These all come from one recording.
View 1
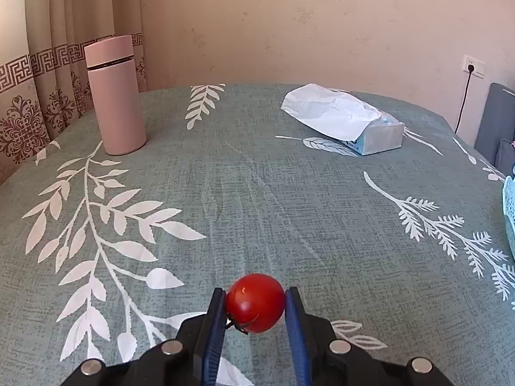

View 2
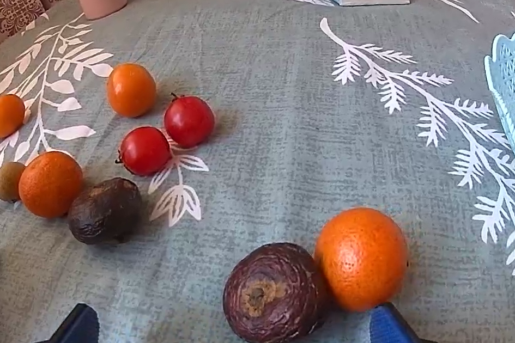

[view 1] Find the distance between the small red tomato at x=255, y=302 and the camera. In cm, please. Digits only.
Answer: 11.4
